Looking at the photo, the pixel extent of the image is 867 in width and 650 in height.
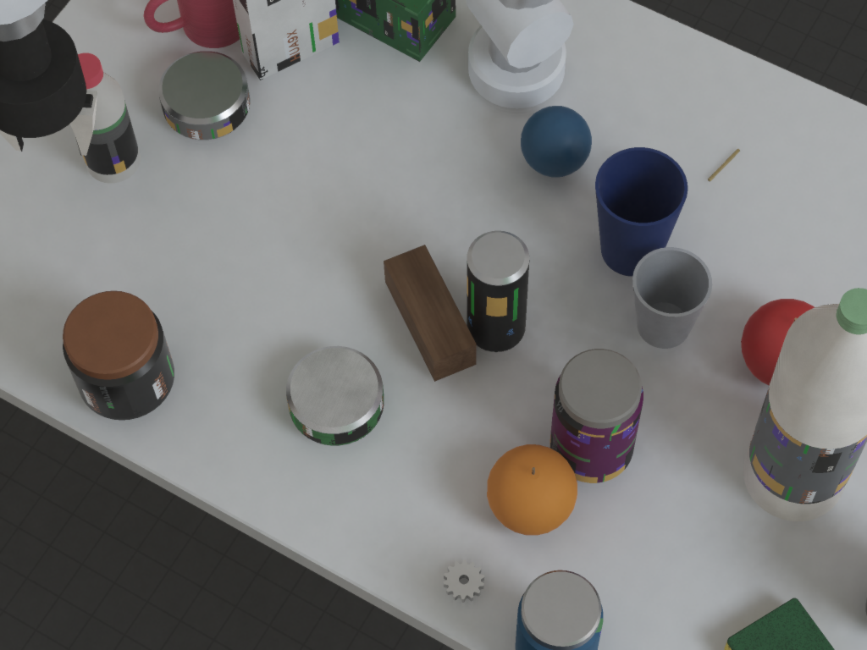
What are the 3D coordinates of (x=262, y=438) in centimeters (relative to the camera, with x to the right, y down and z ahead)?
(-15.1, 10.1, 164.3)

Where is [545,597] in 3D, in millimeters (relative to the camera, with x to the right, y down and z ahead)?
(88, 213, 1459)

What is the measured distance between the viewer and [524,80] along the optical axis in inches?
69.76

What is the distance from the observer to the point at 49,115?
1.43 m

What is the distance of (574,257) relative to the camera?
5.650 ft

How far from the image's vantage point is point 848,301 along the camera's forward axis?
4.411 ft

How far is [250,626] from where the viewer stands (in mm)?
2287

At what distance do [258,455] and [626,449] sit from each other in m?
0.32

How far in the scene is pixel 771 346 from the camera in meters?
1.60

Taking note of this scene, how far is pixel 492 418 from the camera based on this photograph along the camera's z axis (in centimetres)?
164.8

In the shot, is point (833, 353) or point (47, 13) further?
point (47, 13)

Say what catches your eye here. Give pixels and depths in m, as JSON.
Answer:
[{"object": "ball", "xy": [555, 141], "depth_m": 1.708}, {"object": "bottle", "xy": [111, 127], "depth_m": 1.691}]

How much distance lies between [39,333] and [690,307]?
0.59 metres

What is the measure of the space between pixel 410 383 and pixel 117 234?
1.039ft

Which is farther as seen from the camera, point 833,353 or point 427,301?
point 427,301

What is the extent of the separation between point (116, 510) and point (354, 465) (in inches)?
31.95

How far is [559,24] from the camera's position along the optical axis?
1.72 m
